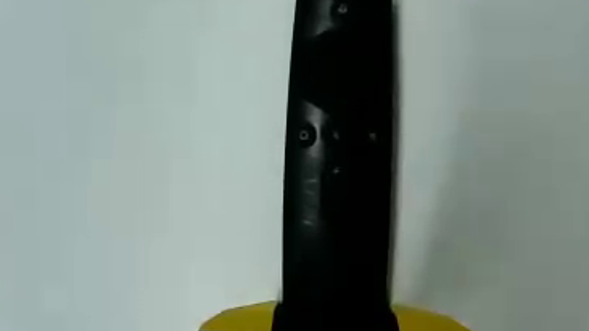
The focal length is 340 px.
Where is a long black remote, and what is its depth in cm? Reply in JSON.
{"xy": [335, 312], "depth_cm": 10.4}
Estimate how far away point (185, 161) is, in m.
0.132
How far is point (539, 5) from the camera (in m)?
0.132
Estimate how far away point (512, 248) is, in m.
0.121
